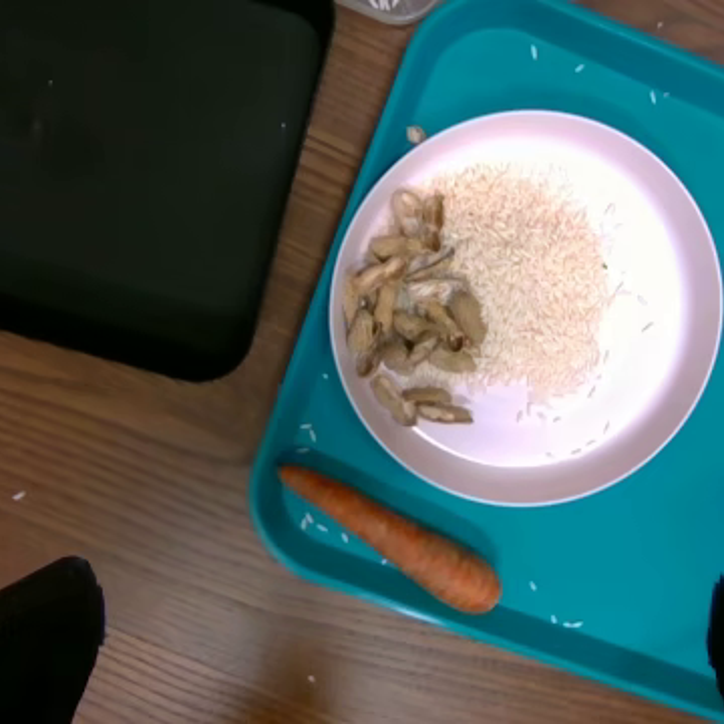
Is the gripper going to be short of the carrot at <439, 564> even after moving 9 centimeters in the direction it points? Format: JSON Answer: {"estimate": true}
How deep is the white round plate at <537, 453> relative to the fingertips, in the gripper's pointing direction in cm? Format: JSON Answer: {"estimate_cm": 21.0}
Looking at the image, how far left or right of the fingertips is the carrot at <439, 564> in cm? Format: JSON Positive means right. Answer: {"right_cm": 1.5}
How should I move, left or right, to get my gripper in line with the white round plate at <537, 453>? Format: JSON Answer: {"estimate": "right"}
